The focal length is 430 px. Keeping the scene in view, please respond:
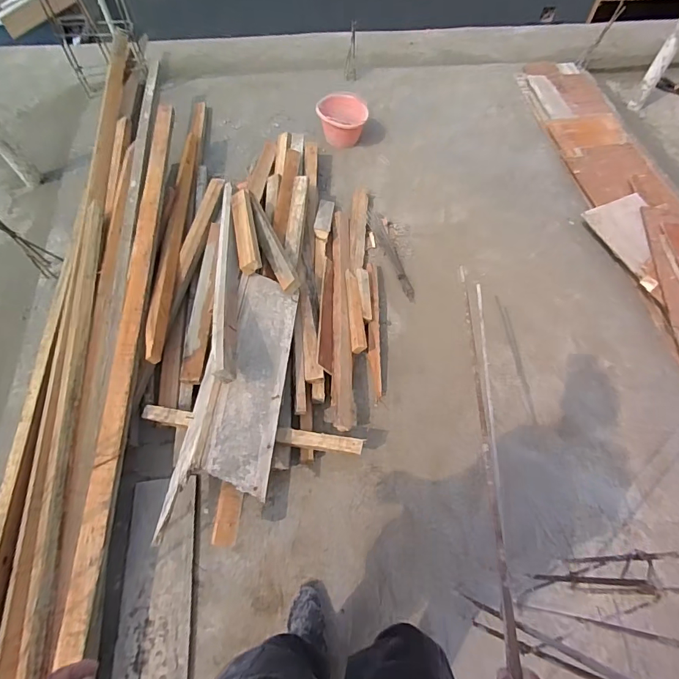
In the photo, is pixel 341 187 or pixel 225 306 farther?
pixel 341 187

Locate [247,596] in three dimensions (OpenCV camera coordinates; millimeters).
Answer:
(-242, 679, 1200)

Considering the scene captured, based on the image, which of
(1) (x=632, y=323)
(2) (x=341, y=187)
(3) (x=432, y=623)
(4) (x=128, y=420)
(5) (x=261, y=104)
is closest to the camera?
(3) (x=432, y=623)

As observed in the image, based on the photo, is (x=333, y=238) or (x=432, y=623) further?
(x=333, y=238)

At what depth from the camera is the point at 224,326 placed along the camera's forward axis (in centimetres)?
121.4

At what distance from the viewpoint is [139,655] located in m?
1.13

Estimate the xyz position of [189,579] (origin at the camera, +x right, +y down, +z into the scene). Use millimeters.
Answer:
(-402, 645, 1222)

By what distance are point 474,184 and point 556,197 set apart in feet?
1.35

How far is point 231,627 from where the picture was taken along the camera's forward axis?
3.876 ft

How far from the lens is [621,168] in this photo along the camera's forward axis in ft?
6.60

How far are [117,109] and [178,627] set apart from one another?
2.13m

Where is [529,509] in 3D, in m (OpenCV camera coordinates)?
(0.578, 0.509, 1.305)

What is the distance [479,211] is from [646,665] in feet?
5.37

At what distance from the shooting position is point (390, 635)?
0.75 metres

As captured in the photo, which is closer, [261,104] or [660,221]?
[660,221]

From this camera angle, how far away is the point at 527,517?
129.5cm

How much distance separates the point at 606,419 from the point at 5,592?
179.2cm

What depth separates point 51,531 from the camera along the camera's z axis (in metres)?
1.17

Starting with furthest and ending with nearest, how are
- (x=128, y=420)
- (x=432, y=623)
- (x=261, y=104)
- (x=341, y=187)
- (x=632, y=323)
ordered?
(x=261, y=104), (x=341, y=187), (x=632, y=323), (x=128, y=420), (x=432, y=623)

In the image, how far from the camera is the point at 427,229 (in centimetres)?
189.3

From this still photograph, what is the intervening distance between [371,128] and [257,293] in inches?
49.56

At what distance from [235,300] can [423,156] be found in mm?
1343

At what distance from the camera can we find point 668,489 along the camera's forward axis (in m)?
1.32
